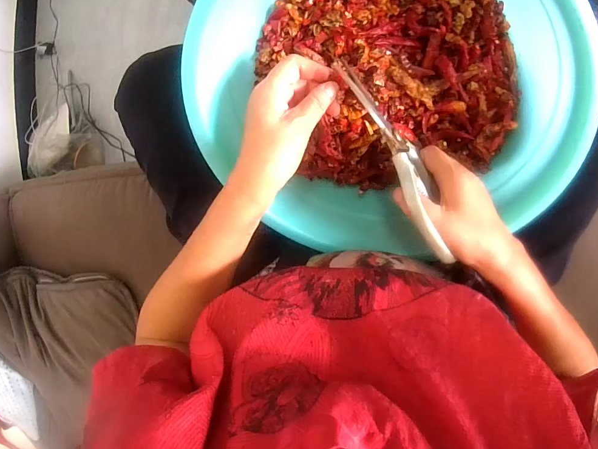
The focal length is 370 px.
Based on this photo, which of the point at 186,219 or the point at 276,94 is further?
the point at 186,219

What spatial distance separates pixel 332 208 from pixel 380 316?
163 millimetres

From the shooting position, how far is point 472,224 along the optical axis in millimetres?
297

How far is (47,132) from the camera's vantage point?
33.59 inches

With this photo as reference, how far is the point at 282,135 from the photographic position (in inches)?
11.56

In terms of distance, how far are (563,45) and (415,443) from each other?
0.331 m

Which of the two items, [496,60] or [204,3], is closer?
[204,3]

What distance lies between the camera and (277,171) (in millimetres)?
306

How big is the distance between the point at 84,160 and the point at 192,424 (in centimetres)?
89.6

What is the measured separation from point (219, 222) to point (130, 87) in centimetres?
21.5

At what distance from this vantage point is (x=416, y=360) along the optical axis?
0.814 feet

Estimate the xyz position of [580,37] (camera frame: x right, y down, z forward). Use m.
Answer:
(0.218, -0.148, 0.202)

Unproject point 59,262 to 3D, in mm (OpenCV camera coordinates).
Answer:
(-472, 74, 623)

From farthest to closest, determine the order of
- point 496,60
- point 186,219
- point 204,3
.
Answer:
point 186,219, point 496,60, point 204,3

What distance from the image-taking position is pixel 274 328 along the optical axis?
27.9 cm

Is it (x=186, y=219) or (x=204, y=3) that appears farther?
(x=186, y=219)

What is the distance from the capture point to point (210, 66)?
0.285 metres

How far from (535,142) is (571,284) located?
269 mm

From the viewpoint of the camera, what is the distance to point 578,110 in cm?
25.0

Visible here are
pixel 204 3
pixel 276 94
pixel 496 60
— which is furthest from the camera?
pixel 496 60

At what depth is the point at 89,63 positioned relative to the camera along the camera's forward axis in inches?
34.79

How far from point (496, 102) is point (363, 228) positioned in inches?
8.21

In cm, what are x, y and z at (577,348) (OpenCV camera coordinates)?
(29.3, 13.4, 29.8)
